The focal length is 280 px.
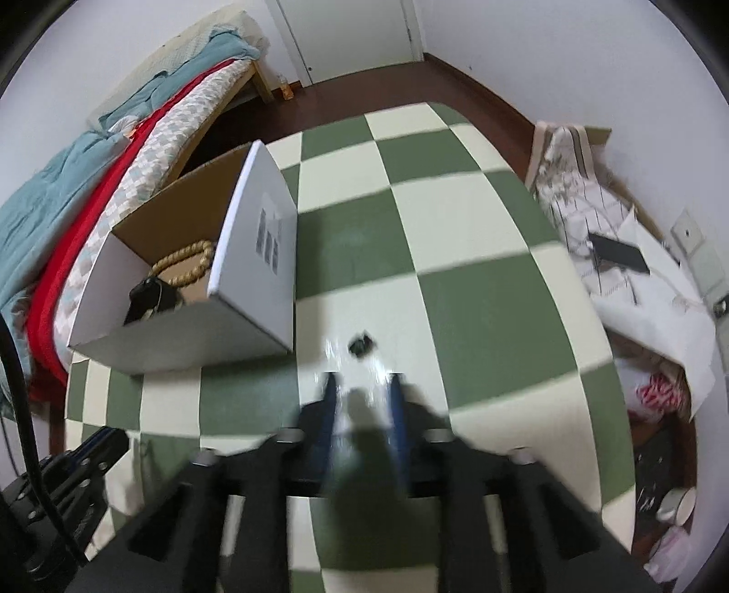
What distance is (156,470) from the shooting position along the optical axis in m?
0.143

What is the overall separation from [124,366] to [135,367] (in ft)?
0.040

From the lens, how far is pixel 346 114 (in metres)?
1.185

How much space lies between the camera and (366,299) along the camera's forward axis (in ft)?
0.540

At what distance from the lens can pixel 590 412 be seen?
105 mm

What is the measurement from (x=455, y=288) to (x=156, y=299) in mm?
233

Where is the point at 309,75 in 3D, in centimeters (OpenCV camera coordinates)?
(-39.6, -174.2, 151.7)

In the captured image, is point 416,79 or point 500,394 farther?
point 416,79

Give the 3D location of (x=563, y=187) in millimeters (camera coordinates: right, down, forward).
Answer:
(430, -262, 446)

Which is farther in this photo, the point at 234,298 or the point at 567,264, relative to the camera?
the point at 567,264

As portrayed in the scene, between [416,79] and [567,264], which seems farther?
[416,79]

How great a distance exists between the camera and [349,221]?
0.195 meters

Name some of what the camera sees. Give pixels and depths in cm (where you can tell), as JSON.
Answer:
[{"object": "box", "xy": [255, 256], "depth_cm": 13.2}, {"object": "black phone", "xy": [620, 256]}]

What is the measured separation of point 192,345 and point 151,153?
74.6 centimetres

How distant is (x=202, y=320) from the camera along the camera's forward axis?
11.3 centimetres

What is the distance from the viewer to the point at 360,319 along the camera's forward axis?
6.27 inches

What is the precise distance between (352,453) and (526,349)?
0.105 m

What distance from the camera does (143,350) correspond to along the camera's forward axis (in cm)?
13.7
